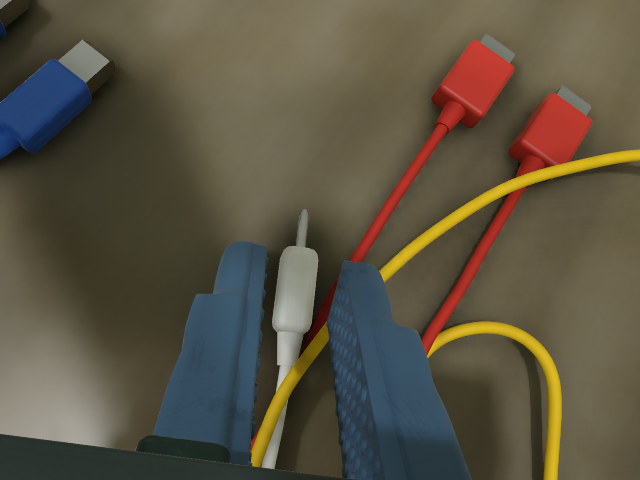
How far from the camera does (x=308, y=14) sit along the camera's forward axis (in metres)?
0.220

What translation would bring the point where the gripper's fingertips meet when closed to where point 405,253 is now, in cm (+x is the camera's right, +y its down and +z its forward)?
(3.4, -0.8, 3.2)

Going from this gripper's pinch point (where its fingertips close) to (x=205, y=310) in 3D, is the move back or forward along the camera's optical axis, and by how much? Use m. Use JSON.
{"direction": "back", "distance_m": 0.040}

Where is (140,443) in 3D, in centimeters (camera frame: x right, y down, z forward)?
(-2.4, 2.7, 7.5)

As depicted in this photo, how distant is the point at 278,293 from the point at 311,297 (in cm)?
1.0

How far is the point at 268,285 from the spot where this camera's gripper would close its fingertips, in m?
0.038

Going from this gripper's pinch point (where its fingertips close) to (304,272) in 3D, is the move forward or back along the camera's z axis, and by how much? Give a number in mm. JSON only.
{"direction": "forward", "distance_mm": 27}

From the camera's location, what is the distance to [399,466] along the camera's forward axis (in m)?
0.086

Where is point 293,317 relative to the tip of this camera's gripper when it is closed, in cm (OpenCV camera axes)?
(-0.2, 1.2, 2.3)

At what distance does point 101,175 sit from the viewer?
0.188 meters

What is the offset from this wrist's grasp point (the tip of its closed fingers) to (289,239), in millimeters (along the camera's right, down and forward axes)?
(-5, -12, 42)

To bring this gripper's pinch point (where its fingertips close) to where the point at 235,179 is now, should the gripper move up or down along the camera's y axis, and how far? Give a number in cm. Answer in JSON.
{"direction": "up", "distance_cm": 3.3}

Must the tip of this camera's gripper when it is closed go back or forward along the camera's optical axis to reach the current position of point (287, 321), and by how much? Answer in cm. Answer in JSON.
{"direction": "forward", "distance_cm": 2.2}

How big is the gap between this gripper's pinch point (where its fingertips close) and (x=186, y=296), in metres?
0.048

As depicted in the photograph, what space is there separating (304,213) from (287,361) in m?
0.049

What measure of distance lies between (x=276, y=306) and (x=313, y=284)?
0.53 inches

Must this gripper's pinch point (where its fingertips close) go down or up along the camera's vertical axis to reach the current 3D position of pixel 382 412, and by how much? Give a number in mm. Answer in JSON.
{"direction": "down", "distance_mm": 18}

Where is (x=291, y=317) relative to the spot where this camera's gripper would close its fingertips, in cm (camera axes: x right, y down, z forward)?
(-0.3, 1.2, 2.3)

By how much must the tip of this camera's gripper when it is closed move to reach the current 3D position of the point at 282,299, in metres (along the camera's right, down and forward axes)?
(-0.006, 0.007, 0.024)

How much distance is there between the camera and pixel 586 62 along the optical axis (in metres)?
0.238
